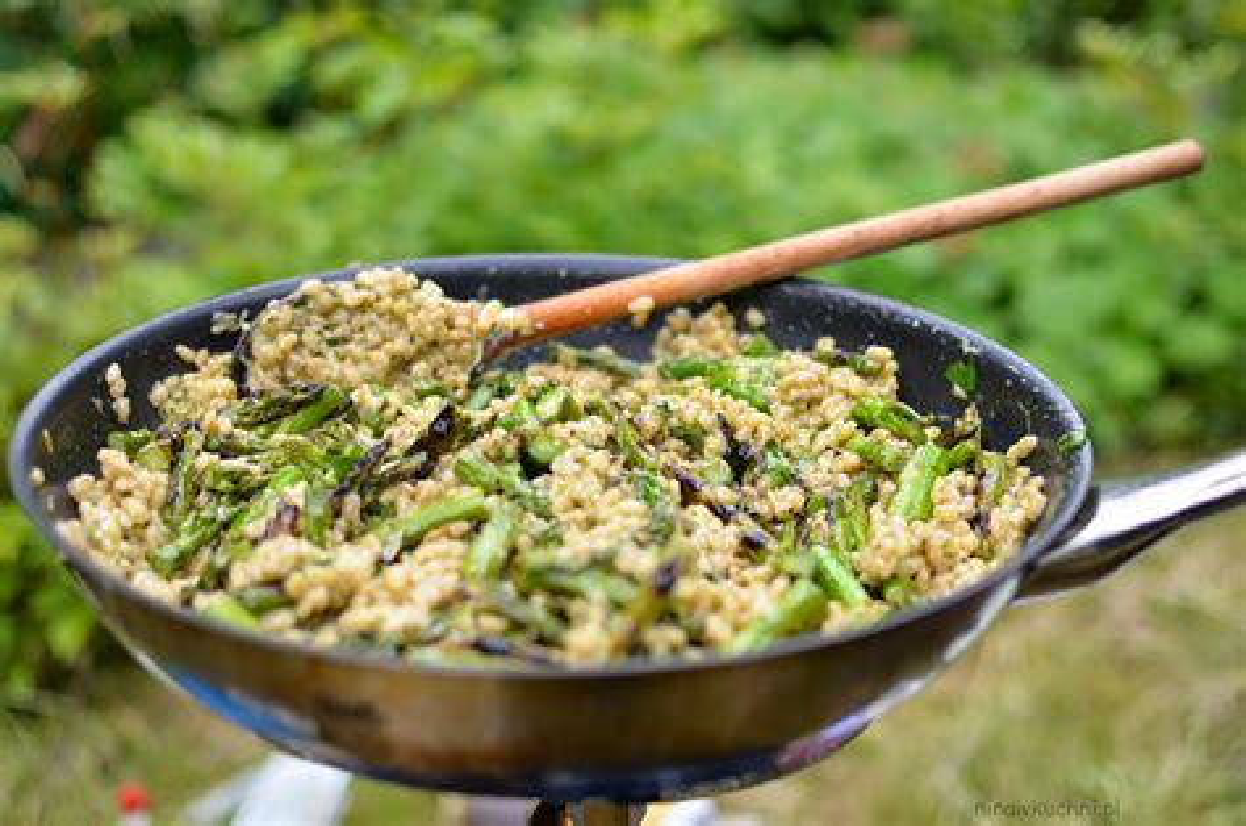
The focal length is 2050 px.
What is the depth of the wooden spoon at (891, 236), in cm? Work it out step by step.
Edges: (519, 324), (1202, 153)
True size parallel to the image plane: about 23.8 cm
Size in the image = sqrt((1202 - 519)^2 + (324 - 153)^2) = 704 px
Distance = focal length * true size / size in the image = 2050 * 23.8 / 704 = 69.3 cm
